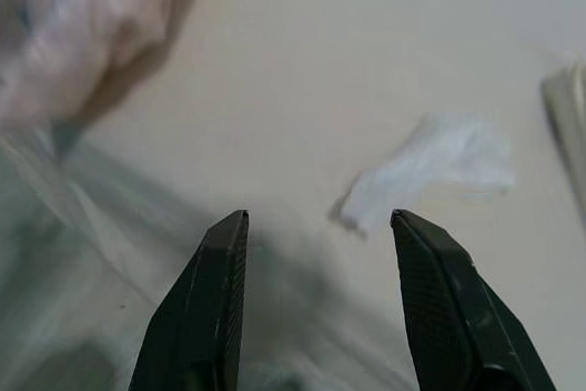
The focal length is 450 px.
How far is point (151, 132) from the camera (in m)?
0.279
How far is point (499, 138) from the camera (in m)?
0.251
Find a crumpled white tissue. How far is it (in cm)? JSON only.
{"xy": [436, 168], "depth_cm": 24.4}
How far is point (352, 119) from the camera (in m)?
0.266
